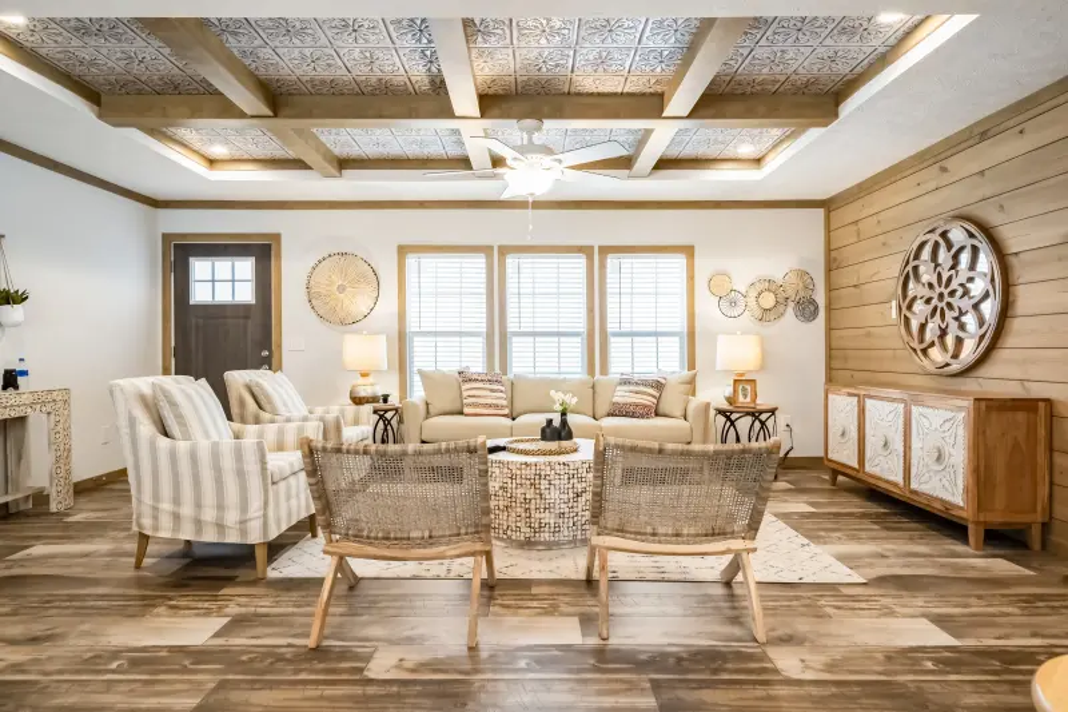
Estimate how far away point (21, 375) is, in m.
4.67
